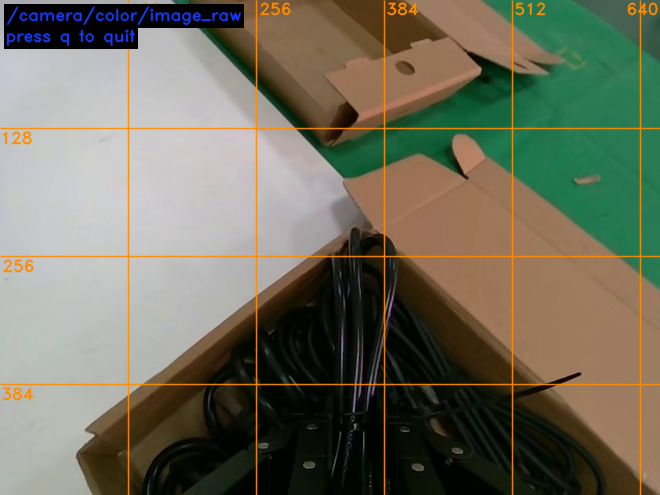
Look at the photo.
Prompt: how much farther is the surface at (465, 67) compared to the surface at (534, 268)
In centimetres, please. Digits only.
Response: 5.6

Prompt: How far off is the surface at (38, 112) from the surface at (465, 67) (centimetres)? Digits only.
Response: 38.2

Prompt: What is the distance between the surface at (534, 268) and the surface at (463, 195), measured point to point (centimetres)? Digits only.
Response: 8.9

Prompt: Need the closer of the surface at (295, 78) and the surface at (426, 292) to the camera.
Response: surface at (426, 292)

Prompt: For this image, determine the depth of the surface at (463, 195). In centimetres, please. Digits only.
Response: 37.1

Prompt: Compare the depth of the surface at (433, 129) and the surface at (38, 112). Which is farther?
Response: surface at (433, 129)

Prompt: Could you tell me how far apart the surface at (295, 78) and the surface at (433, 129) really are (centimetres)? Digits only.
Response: 15.9

